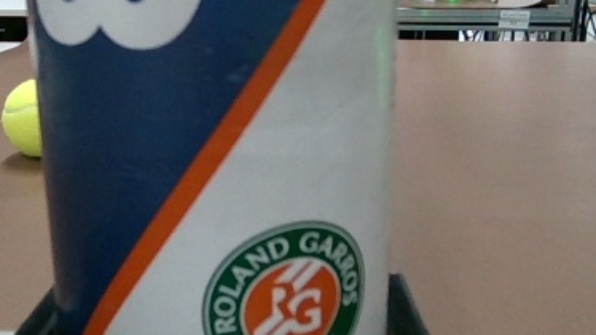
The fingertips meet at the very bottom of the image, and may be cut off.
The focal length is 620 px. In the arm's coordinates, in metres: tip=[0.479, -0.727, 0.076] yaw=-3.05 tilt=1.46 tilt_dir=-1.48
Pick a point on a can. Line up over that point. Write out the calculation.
Can: pixel (212, 82)
Where the gripper would land: below the image
Error right in the image ≈ 0.001 m
Error up in the image ≈ -0.051 m (measured in the arm's xy plane; from this camera angle, the point appears above the landing spot)
Image right, in the arm's axes = (cos(yaw), sin(yaw)) = (cos(-3.05), sin(-3.05)) = (-0.996, -0.091)
Image up, in the arm's axes = (-sin(yaw), cos(yaw)) = (0.091, -0.996)
Move = error right × image right + error up × image up = 0.001 × (-0.996, -0.091) + (-0.051) × (0.091, -0.996) = (-0.006, 0.051) m
New position = tip + move = (0.479, -0.727) + (-0.006, 0.051) = (0.473, -0.676) m
Distance to move = √((-0.006)² + 0.051²) = 0.051 m
Lined up already (within 0.02 m)? 0.051 ≥ 0.02, so no
